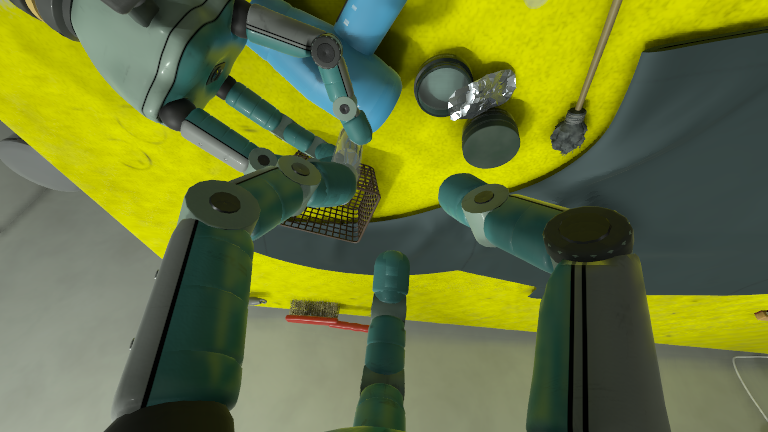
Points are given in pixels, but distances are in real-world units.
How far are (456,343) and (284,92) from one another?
3.126 feet

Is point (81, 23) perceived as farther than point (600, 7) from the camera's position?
No

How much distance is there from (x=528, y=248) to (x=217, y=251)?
0.078 m

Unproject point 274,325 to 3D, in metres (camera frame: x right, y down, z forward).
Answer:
(-0.384, 0.384, 1.037)

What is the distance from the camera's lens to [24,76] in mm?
375

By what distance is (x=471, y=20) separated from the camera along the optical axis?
11.22 inches

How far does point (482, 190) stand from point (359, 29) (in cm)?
22.9

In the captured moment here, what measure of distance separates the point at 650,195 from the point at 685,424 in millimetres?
960

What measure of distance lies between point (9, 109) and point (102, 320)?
92.1cm

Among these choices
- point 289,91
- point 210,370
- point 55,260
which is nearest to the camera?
point 210,370

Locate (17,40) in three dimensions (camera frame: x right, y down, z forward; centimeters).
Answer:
(-42.0, -20.1, 33.9)

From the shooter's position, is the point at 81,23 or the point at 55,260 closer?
the point at 81,23

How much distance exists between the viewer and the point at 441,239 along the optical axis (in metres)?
0.554

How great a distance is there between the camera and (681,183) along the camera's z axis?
39.9 cm

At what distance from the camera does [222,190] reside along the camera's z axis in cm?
7.8

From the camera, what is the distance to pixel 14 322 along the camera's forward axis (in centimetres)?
102.3

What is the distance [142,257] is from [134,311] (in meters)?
0.232

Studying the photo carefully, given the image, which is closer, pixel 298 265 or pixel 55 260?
pixel 298 265

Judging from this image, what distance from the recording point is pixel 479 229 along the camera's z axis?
101 mm

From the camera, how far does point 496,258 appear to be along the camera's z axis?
0.591 m

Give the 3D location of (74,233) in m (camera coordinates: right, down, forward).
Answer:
(-1.305, 0.074, 1.248)

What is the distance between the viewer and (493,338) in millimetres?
1027

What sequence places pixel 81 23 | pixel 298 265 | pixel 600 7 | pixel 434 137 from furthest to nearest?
pixel 298 265
pixel 434 137
pixel 600 7
pixel 81 23
